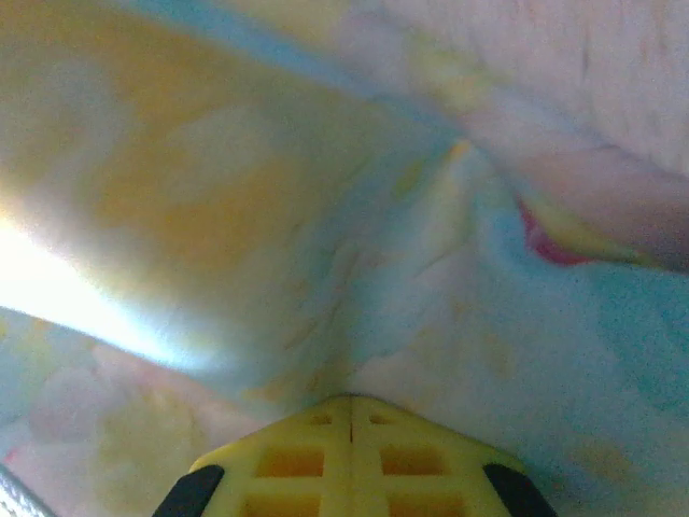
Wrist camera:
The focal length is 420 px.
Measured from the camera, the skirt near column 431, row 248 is eighty millimetres away.
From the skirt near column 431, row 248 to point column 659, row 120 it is forty-six millimetres.
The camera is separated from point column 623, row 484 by seventy millimetres.
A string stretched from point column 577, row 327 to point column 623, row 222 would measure twenty-three millimetres.
